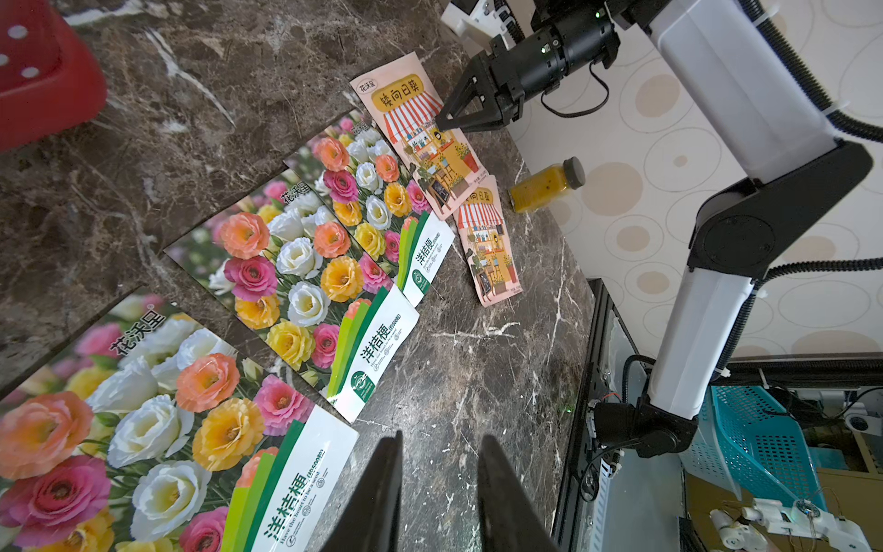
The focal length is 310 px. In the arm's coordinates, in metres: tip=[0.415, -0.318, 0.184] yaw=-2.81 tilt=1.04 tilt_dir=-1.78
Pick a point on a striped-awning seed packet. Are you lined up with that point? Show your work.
Striped-awning seed packet: at (397, 93)
Where the gripper would land if it went straight down: (276, 423)
Gap right in the picture ≈ 0.075 m
Gap up in the picture ≈ 0.339 m
Picture right, in the arm's axes = (cos(yaw), sin(yaw)) = (cos(-2.81), sin(-2.81)) = (-0.946, -0.326)
Picture up, in the arm's axes = (-sin(yaw), cos(yaw)) = (0.326, -0.946)
Move = gap right × picture right + gap up × picture up = 0.075 × (-0.946, -0.326) + 0.339 × (0.326, -0.946) = (0.040, -0.345) m
New position = tip + move = (0.415, -0.318) + (0.040, -0.345) = (0.455, -0.663) m
Distance to move = √(0.040² + (-0.345)²) = 0.347 m
Lined up (within 0.02 m)? 0.347 ≥ 0.02, so no
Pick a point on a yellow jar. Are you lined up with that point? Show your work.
Yellow jar: at (562, 177)
Where the gripper would land if it went straight down: (276, 423)
Gap right in the picture ≈ 0.314 m
Gap up in the picture ≈ 0.298 m
Picture right, in the arm's axes = (cos(yaw), sin(yaw)) = (cos(-2.81), sin(-2.81)) = (-0.946, -0.326)
Picture up, in the arm's axes = (-sin(yaw), cos(yaw)) = (0.326, -0.946)
Move = gap right × picture right + gap up × picture up = 0.314 × (-0.946, -0.326) + 0.298 × (0.326, -0.946) = (-0.200, -0.384) m
New position = tip + move = (0.415, -0.318) + (-0.200, -0.384) = (0.215, -0.702) m
Distance to move = √((-0.200)² + (-0.384)²) = 0.433 m
Lined up (within 0.02 m)? 0.433 ≥ 0.02, so no
